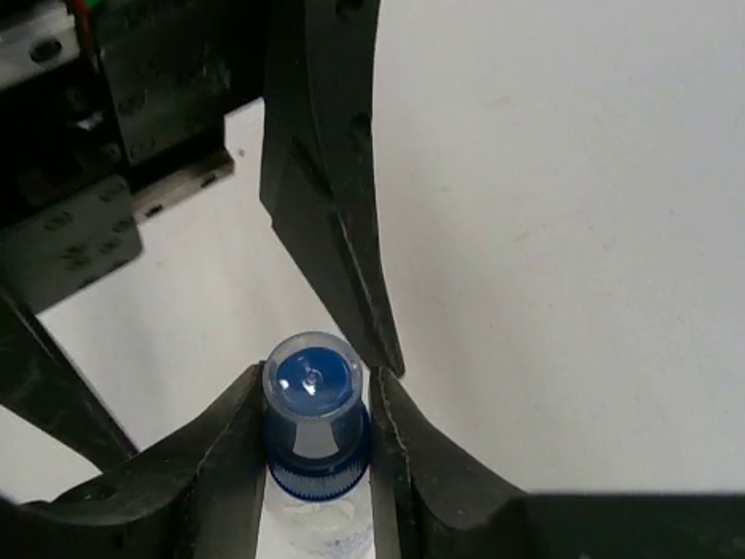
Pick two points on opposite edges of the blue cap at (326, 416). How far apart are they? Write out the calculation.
Real span ≈ 1.8 cm
Endpoints: (265, 418), (366, 415)
Span in the image = √((366 − 265)² + (418 − 415)²) = 101 px
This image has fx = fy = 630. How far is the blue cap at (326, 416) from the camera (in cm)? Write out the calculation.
Distance = focal length × real span / span in the image = 630 × 1.8 / 101 = 11.2 cm
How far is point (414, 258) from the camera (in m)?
0.434
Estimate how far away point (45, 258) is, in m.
0.161
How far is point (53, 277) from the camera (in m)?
0.173
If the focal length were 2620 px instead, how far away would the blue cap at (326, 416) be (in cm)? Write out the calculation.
Distance = focal length × real span / span in the image = 2620 × 1.8 / 101 = 46.7 cm
